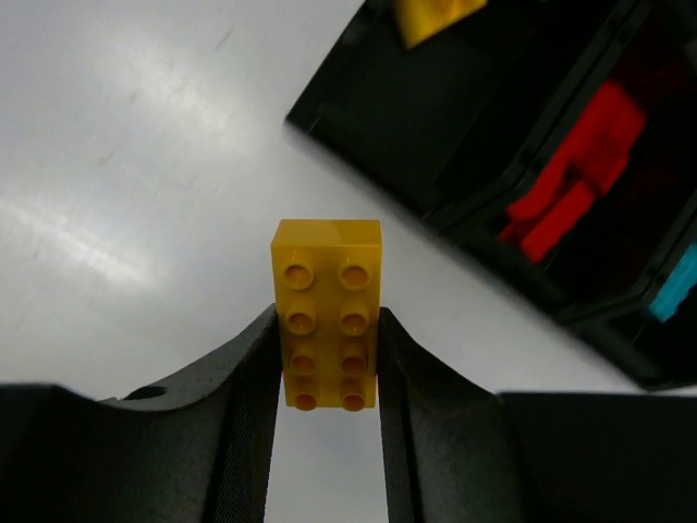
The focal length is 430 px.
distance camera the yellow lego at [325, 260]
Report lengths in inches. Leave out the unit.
4.9
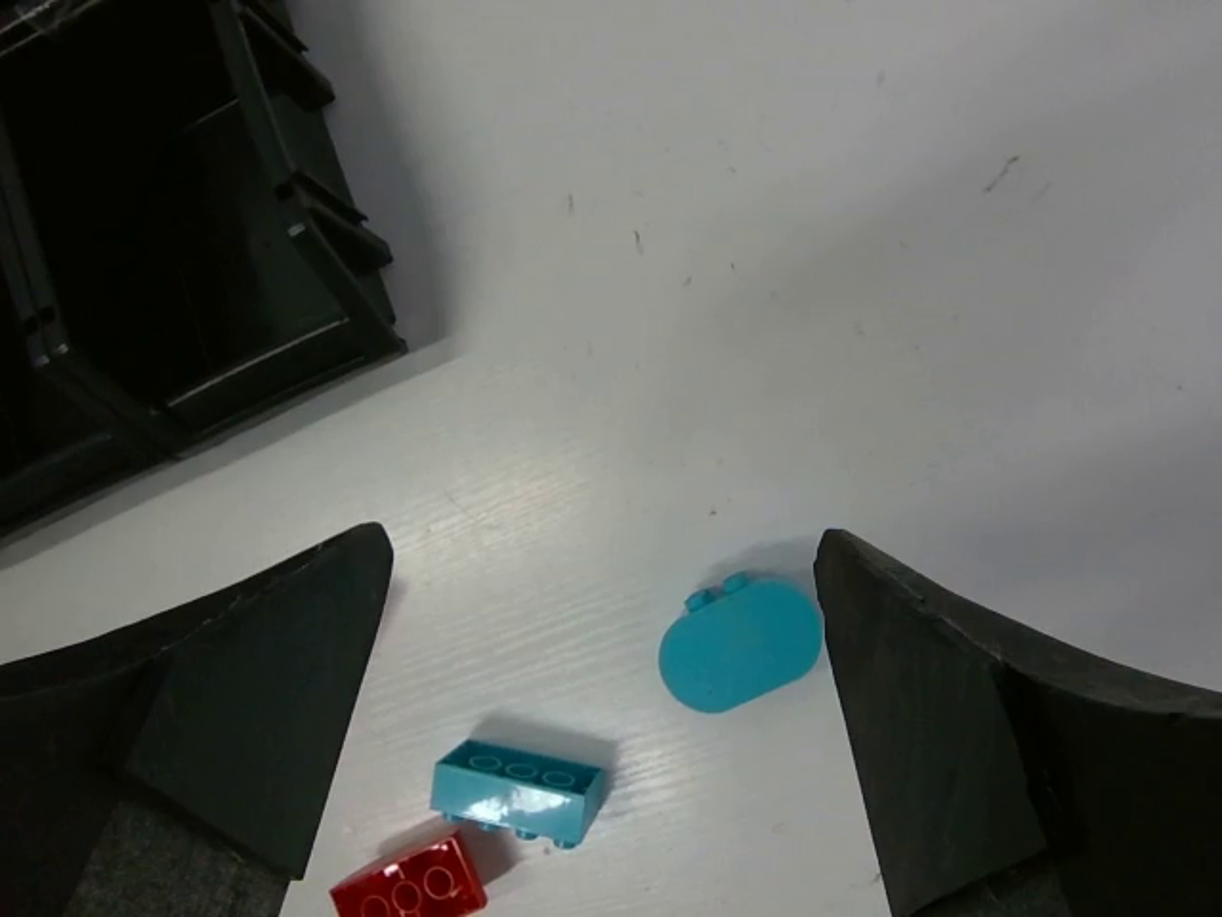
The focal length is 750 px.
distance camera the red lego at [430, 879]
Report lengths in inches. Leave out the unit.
12.3
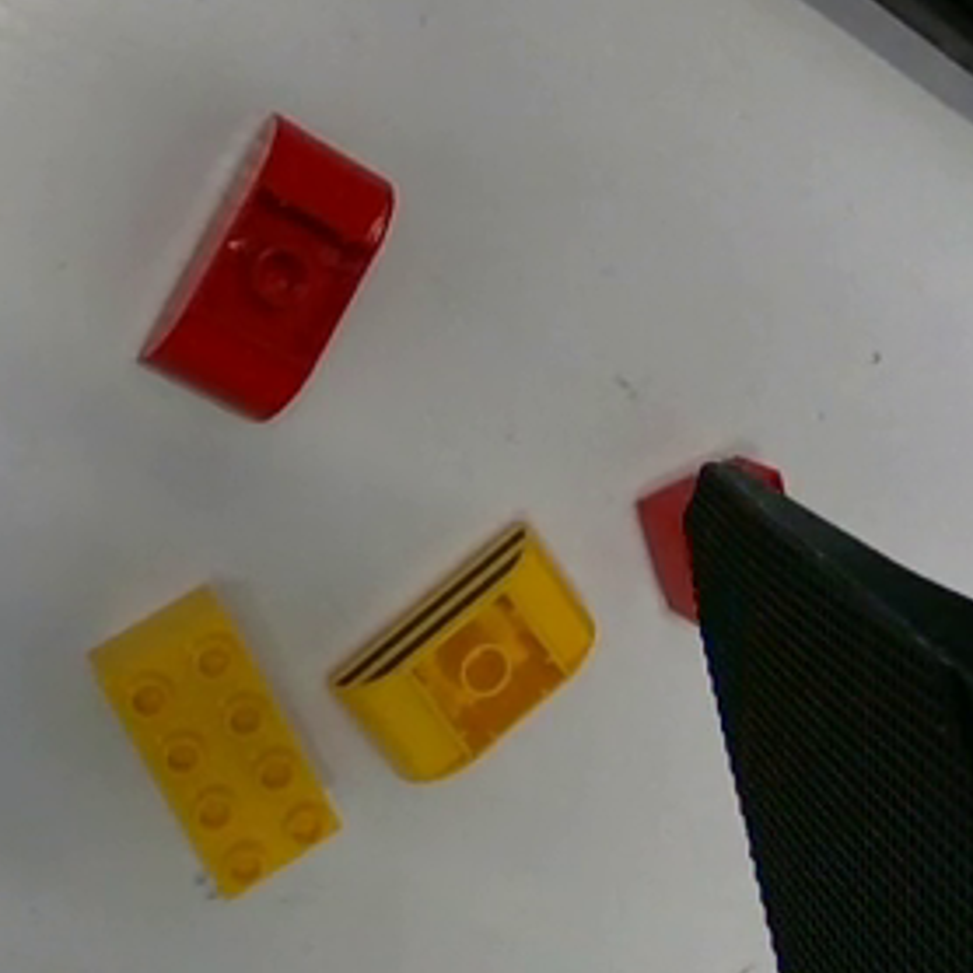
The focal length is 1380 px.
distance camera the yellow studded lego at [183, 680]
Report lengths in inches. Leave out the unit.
11.9
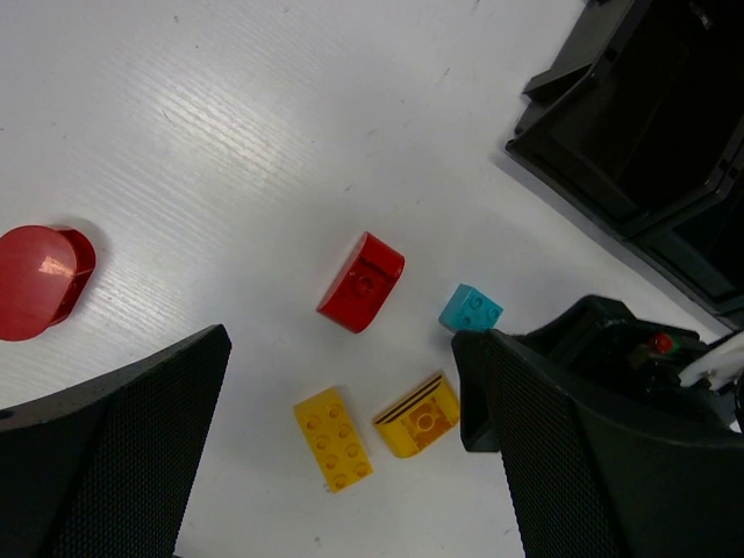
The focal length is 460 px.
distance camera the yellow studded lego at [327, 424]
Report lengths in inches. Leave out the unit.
11.8
